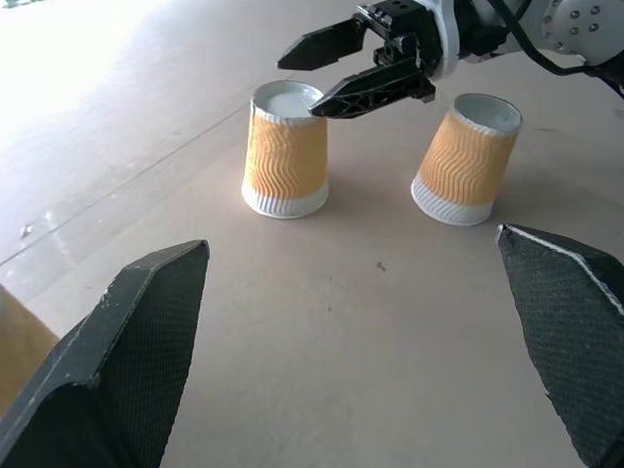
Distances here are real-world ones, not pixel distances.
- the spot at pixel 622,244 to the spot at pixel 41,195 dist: 0.445 meters
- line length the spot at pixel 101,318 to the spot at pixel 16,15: 0.638 meters
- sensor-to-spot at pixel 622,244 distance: 0.327 meters
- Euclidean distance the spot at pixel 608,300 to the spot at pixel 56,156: 0.385 meters
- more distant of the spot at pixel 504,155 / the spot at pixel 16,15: the spot at pixel 16,15
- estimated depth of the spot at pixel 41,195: 0.310 meters
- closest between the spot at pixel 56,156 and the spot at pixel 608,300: the spot at pixel 608,300
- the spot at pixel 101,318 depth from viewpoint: 0.066 meters
